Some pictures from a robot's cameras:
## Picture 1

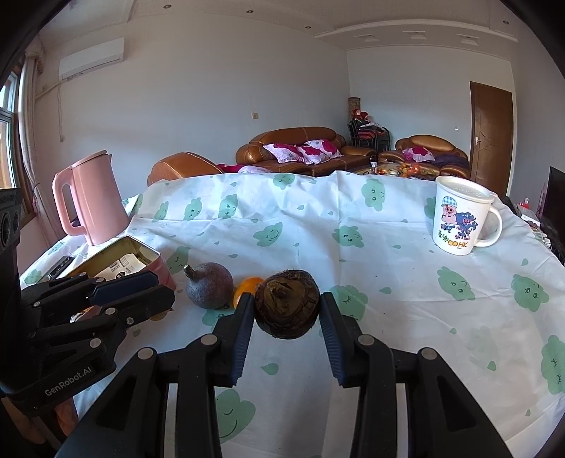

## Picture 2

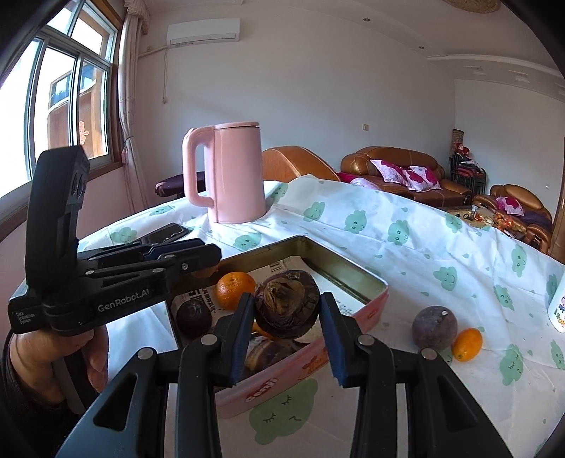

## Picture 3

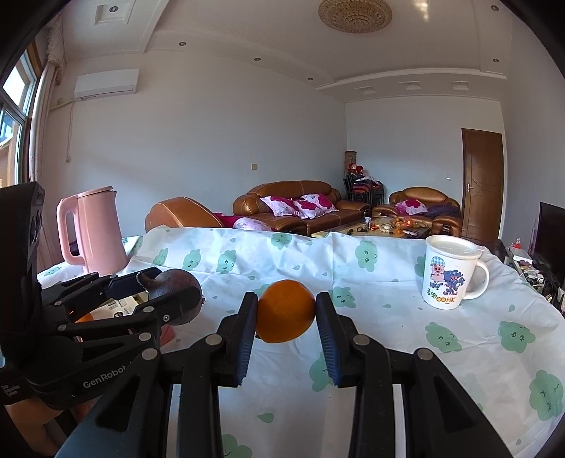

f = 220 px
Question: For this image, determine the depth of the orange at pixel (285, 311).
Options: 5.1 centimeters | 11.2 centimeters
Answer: 11.2 centimeters

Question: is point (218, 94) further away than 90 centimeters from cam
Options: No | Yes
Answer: Yes

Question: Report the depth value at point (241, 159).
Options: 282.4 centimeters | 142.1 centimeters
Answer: 282.4 centimeters

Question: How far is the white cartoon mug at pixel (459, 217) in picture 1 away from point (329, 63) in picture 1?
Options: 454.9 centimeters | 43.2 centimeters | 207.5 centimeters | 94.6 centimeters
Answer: 454.9 centimeters

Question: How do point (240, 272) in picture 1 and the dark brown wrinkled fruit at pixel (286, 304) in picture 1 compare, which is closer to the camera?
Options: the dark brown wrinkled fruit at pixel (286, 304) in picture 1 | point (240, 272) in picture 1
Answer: the dark brown wrinkled fruit at pixel (286, 304) in picture 1

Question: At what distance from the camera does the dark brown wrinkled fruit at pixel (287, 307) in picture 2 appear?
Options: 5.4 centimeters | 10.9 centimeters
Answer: 10.9 centimeters

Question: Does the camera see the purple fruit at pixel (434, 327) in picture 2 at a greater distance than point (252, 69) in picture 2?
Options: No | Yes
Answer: No

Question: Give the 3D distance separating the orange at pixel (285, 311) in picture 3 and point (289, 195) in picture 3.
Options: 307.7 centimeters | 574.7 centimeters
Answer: 307.7 centimeters

